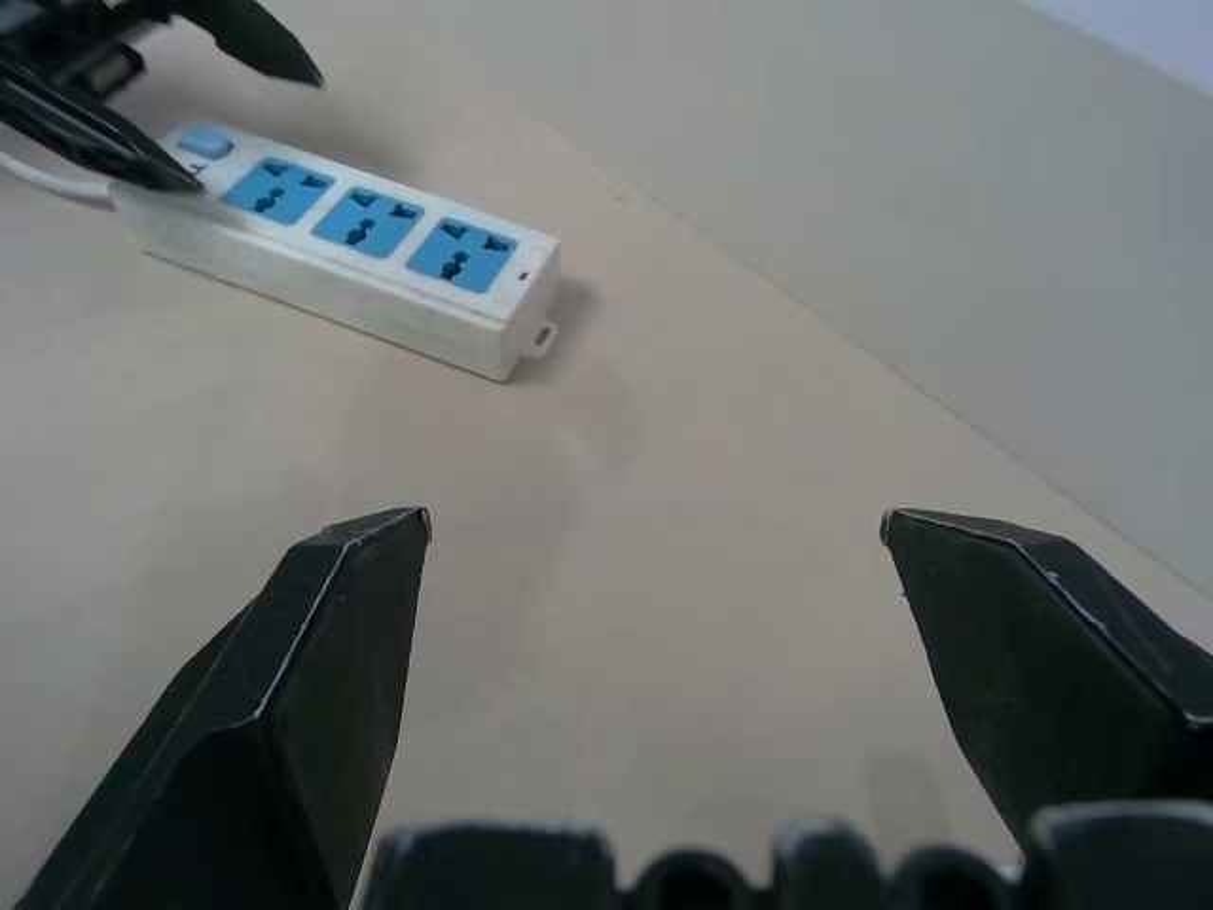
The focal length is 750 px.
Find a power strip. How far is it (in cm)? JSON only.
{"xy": [452, 283], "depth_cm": 28.7}
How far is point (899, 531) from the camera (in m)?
0.099
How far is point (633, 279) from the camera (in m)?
0.350
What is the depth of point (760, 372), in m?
0.329
